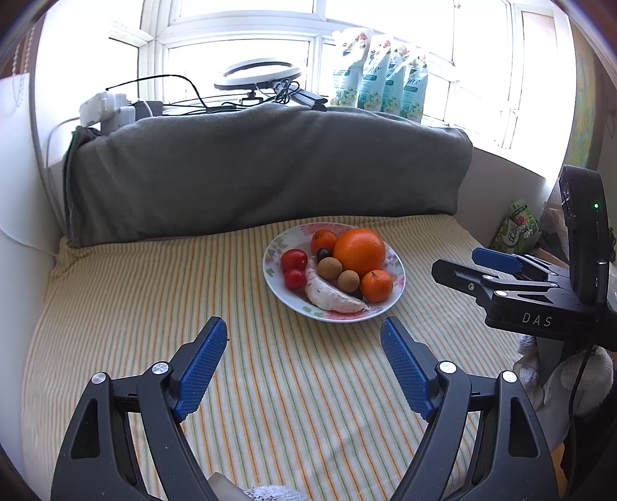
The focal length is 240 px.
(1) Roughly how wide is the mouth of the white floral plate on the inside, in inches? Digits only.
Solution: 6.4
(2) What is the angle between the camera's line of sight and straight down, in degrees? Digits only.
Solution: 52
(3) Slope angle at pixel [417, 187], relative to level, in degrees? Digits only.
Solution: 84
